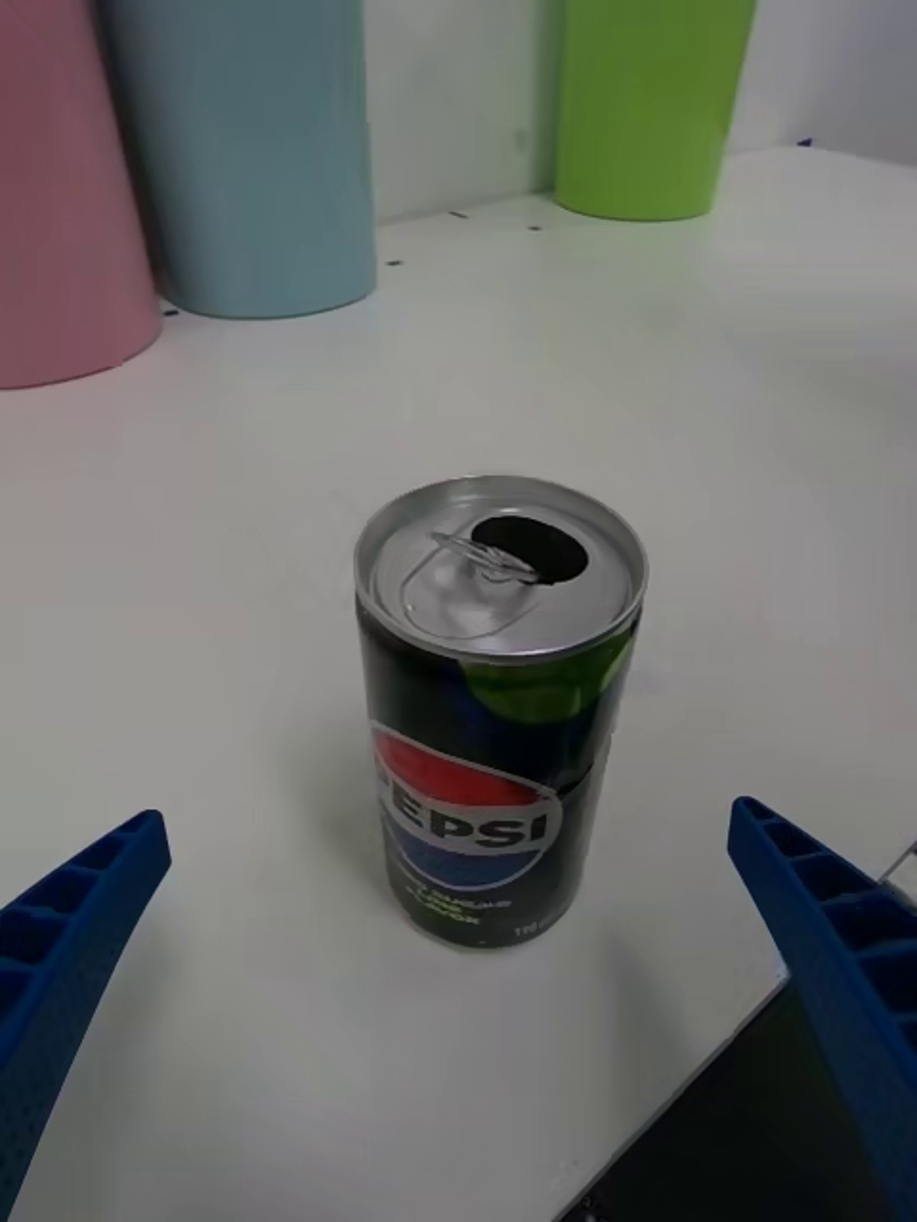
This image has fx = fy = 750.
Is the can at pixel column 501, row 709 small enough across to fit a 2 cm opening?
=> No.
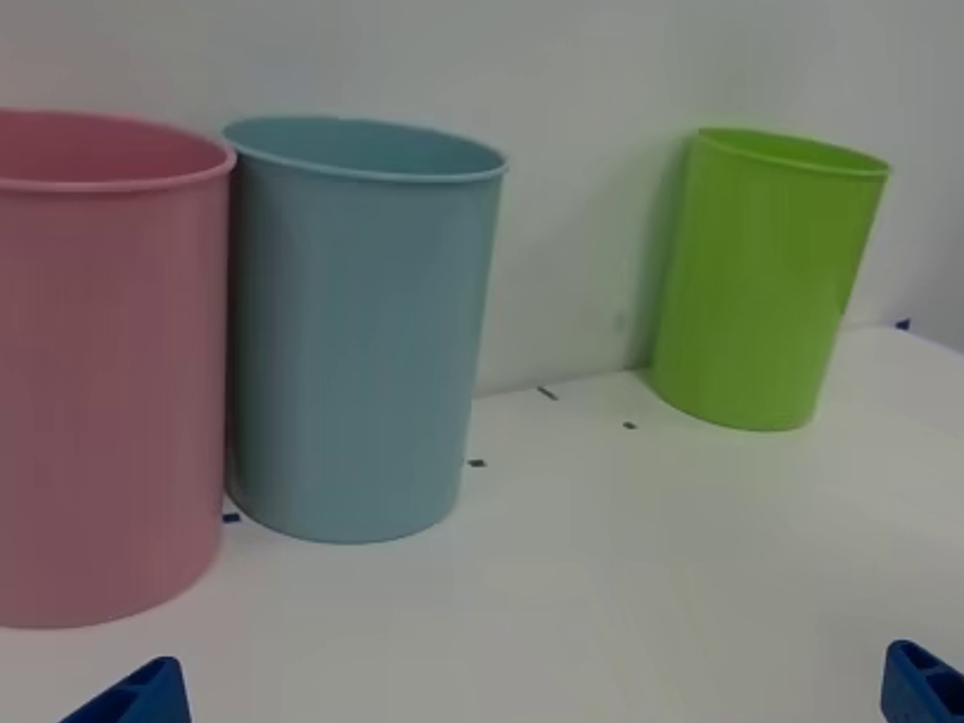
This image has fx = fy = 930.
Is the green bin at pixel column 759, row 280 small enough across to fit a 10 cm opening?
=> No.
